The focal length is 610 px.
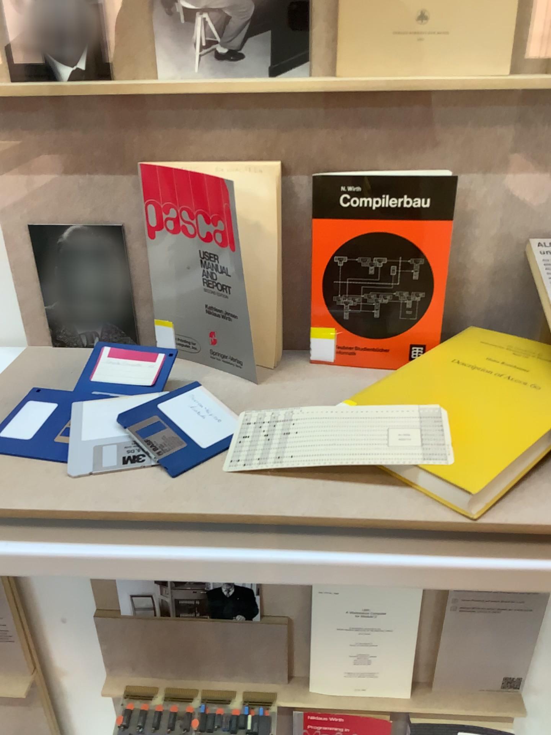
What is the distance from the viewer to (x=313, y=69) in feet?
1.94

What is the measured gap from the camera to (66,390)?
62cm

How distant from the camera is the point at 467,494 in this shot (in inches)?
18.0

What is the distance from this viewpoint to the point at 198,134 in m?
0.62

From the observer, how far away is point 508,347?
630mm

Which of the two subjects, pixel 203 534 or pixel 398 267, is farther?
pixel 398 267

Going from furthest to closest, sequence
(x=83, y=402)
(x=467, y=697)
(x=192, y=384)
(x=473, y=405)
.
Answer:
1. (x=467, y=697)
2. (x=192, y=384)
3. (x=83, y=402)
4. (x=473, y=405)

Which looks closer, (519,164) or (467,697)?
(519,164)

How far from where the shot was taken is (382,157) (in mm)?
622

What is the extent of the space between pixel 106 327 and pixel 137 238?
0.39 ft

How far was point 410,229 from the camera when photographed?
614 millimetres

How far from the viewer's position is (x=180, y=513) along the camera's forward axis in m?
0.48

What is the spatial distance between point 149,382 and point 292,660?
0.68 metres

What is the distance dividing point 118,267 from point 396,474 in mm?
394

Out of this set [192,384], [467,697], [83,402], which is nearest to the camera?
[83,402]

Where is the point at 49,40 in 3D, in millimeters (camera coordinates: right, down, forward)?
(-223, -315, 602)

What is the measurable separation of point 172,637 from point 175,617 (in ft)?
0.14

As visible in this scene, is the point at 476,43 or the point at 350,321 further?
the point at 350,321

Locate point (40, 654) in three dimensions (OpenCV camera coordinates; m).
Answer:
(-0.42, 0.53, 1.10)

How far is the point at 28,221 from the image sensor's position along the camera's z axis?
2.22 ft

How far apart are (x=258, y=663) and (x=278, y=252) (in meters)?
0.73

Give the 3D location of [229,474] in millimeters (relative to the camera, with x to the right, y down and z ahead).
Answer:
(-37, 95, 510)

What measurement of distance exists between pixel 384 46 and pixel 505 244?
0.24 metres
